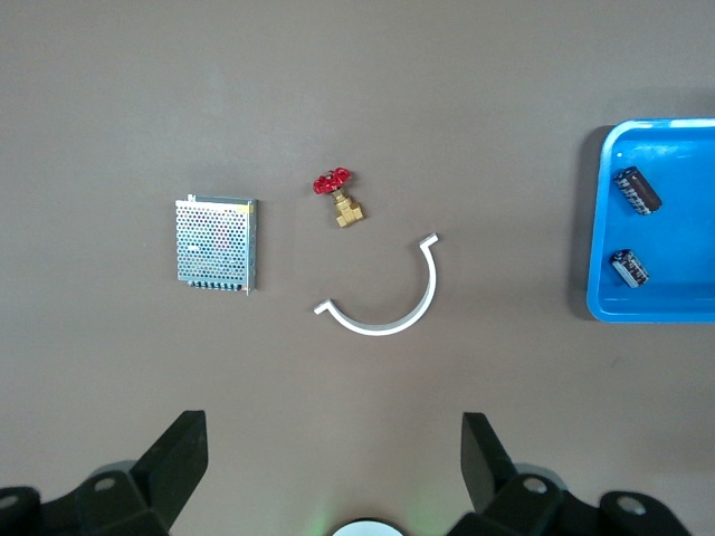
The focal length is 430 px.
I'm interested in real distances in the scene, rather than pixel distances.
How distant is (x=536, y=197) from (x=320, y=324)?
35.0 cm

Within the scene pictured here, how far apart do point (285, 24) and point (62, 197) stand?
397mm

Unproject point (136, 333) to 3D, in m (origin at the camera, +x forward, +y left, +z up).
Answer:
(0.652, 0.340, -0.092)

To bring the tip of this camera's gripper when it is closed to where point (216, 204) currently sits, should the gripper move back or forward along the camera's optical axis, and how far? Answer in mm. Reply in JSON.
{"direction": "forward", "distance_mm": 404}

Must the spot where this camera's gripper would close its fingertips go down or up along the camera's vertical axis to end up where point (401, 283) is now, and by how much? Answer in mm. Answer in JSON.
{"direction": "up", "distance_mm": 48}

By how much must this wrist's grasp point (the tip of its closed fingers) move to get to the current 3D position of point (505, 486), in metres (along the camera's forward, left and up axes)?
(-0.056, -0.047, 0.008)

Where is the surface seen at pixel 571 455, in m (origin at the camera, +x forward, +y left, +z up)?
(0.662, -0.324, -0.281)

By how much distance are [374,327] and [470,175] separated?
0.248 m

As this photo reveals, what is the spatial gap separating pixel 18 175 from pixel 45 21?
0.209 m

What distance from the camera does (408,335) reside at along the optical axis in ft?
2.074

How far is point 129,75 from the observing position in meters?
0.573

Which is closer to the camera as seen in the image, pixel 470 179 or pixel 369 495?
pixel 470 179

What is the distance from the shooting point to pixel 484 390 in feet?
2.116

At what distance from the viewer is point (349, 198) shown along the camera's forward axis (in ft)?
1.886

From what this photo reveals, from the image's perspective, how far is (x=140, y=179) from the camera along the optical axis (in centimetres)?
60.2

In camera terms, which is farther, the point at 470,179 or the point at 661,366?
the point at 661,366

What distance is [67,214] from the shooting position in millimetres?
618

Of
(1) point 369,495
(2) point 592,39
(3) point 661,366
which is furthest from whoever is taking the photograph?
(1) point 369,495

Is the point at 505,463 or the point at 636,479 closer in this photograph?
the point at 505,463

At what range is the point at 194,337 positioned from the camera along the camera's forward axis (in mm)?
649

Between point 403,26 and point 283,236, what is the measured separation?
0.315 metres

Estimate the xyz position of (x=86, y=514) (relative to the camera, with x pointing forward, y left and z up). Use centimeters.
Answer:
(9.4, 6.0, -5.3)

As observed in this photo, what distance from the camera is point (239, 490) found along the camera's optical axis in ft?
2.306

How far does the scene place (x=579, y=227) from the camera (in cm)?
58.8

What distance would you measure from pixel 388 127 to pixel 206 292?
0.348 metres

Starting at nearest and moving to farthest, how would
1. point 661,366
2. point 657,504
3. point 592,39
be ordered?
point 657,504
point 592,39
point 661,366

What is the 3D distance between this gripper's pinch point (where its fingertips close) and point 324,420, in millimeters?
532
